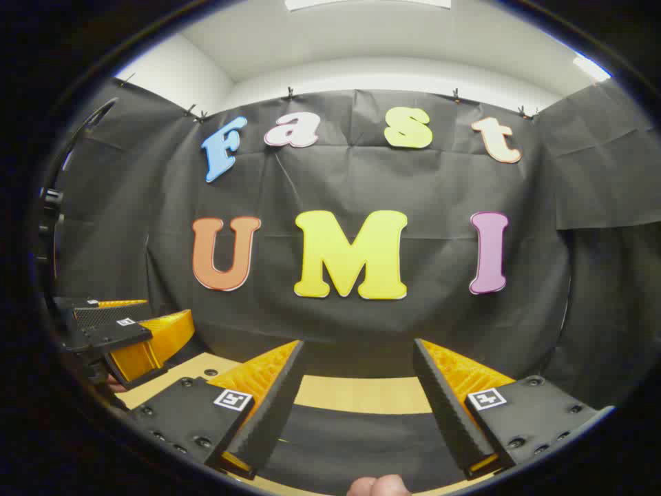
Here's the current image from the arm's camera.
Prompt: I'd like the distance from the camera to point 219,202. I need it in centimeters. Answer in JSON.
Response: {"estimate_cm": 77.8}

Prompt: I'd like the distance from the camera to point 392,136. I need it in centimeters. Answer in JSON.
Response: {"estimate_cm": 73.0}

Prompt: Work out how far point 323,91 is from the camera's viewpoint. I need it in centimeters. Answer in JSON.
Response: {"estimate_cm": 77.9}

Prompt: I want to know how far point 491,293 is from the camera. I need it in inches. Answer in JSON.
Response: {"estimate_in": 23.3}

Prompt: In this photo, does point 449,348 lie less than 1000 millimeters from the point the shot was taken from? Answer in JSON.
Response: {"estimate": true}

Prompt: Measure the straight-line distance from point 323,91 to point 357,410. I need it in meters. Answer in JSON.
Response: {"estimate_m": 1.359}

